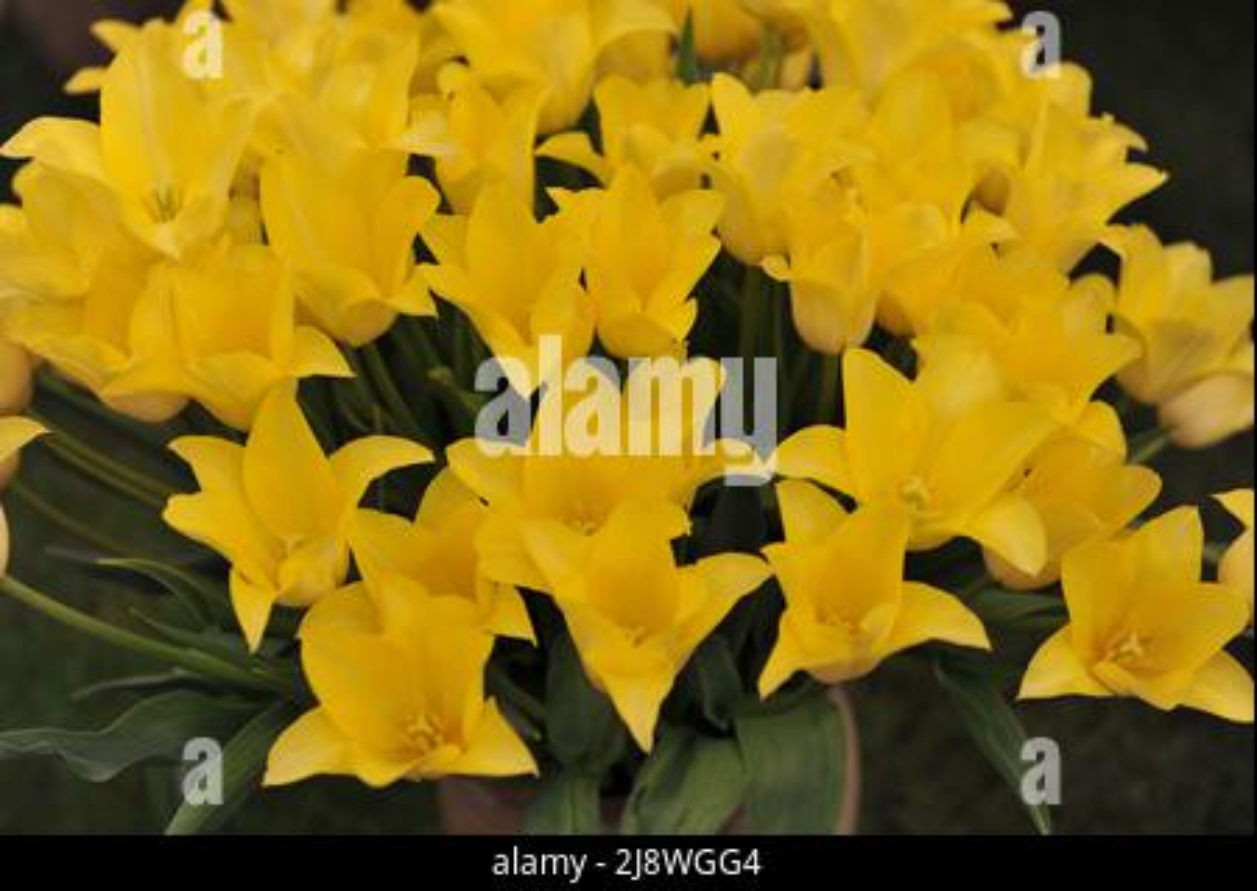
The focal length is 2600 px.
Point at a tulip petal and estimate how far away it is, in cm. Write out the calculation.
Location: (372, 465)
Endpoints: (336, 481), (420, 445)
Span in pixels = sqrt((420 - 336)**2 + (481 - 445)**2) = 91 px
True span ~ 3.7 cm
Distance = focal length * true span / span in pixels = 2600 * 3.7 / 91 = 105.7 cm
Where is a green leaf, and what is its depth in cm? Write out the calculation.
Location: (993, 727)
Endpoints: (948, 660), (1051, 830)
Span in pixels = sqrt((1051 - 948)**2 + (830 - 660)**2) = 199 px
True span ~ 8.6 cm
Distance = focal length * true span / span in pixels = 2600 * 8.6 / 199 = 112.4 cm
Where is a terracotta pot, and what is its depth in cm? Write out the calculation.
Location: (512, 800)
Endpoints: (445, 816), (858, 772)
Span in pixels = sqrt((858 - 445)**2 + (816 - 772)**2) = 415 px
True span ~ 20.1 cm
Distance = focal length * true span / span in pixels = 2600 * 20.1 / 415 = 125.9 cm
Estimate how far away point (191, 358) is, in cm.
104.6
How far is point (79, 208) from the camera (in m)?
1.077
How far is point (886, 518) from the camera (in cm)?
101.9
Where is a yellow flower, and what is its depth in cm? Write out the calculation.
Location: (593, 465)
Endpoints: (479, 534), (719, 392)
Span in pixels = sqrt((719 - 479)**2 + (534 - 392)**2) = 279 px
True span ~ 11.1 cm
Distance = focal length * true span / span in pixels = 2600 * 11.1 / 279 = 103.4 cm
